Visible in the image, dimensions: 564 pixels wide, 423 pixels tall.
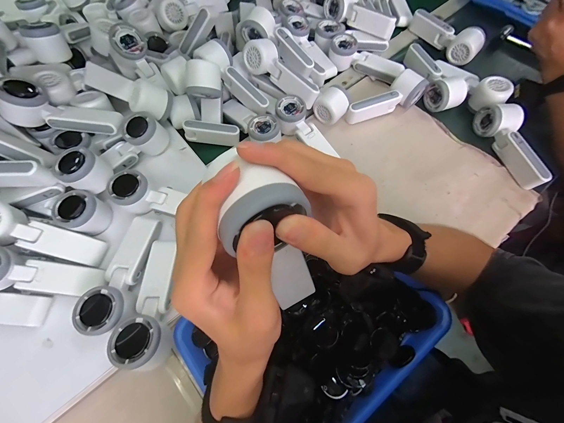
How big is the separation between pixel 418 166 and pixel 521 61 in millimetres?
411

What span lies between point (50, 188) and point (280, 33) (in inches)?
19.27

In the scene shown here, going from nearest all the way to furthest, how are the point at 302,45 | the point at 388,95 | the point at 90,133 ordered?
the point at 90,133
the point at 388,95
the point at 302,45

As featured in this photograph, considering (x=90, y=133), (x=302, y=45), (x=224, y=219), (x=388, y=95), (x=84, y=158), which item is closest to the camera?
(x=224, y=219)

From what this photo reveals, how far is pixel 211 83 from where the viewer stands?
0.442m

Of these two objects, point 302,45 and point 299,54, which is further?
point 302,45

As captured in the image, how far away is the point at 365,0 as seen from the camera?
60.4 cm

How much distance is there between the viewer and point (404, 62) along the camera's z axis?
1.851ft

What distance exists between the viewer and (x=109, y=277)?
0.356 m

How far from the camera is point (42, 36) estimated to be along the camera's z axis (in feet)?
1.447

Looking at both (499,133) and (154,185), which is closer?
(154,185)

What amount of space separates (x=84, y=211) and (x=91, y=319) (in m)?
0.158

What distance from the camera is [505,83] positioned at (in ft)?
1.581

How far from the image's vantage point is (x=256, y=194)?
13.6 cm

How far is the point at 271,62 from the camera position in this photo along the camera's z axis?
49.0 cm

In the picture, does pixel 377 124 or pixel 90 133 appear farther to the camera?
pixel 377 124

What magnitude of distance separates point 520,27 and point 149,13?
85.7 centimetres

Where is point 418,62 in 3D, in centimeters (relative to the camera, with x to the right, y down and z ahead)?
(28.6, -31.3, 53.3)

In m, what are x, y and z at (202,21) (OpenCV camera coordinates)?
(-0.150, -0.357, 0.476)

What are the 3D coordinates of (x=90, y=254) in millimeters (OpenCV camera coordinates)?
(-287, 64, 380)

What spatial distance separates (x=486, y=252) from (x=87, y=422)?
605 millimetres

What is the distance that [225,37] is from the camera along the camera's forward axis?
573 mm

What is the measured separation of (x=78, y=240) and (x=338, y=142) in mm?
474
